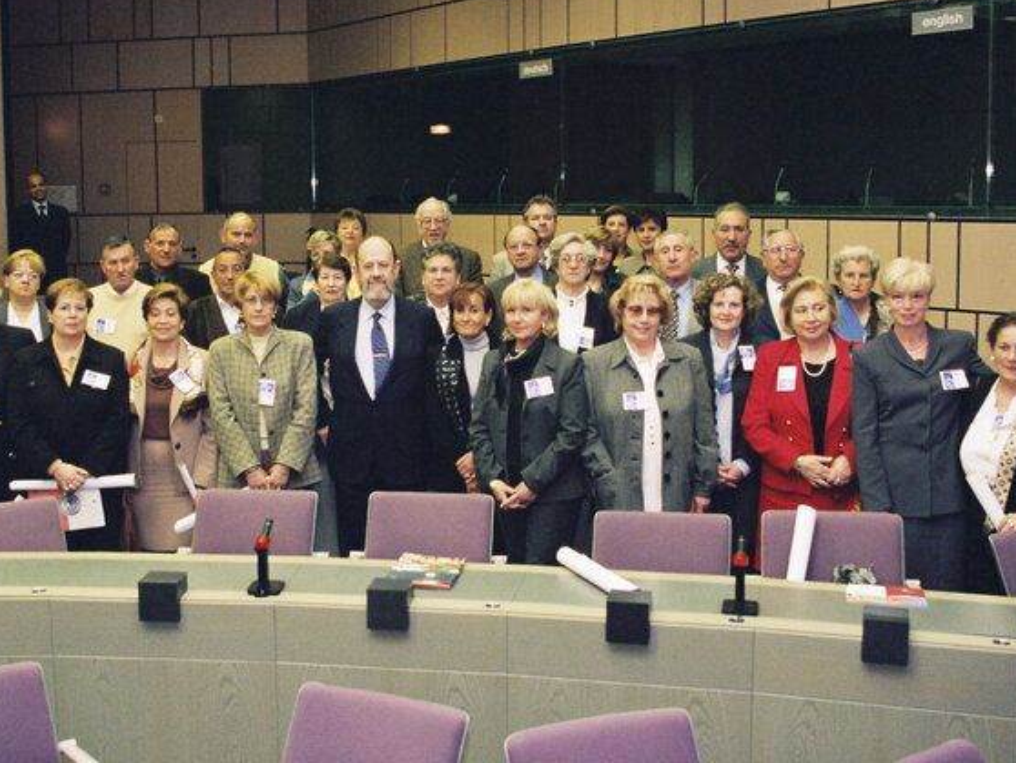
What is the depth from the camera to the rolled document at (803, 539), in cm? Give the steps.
Edges: (807, 505), (794, 582)
Physical span across the line of sight ≈ 21.6 cm
Span in the image = √((807 - 794)² + (582 - 505)²) = 78 px
Focal length ≈ 1190 px
Distance from the camera = focal length × physical span / span in the image = 1190 × 21.6 / 78 = 329.5 cm
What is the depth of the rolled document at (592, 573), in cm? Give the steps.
Edges: (558, 550), (632, 592)
Physical span across the line of sight ≈ 22.6 cm
Span in the image = √((632 - 558)² + (592 - 550)²) = 85 px
Distance from the camera = focal length × physical span / span in the image = 1190 × 22.6 / 85 = 316.4 cm
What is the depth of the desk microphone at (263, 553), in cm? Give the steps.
Edges: (271, 518), (261, 598)
Physical span across the line of sight ≈ 20.8 cm
Span in the image = √((271 - 261)² + (598 - 518)²) = 81 px
Distance from the camera = focal length × physical span / span in the image = 1190 × 20.8 / 81 = 305.6 cm
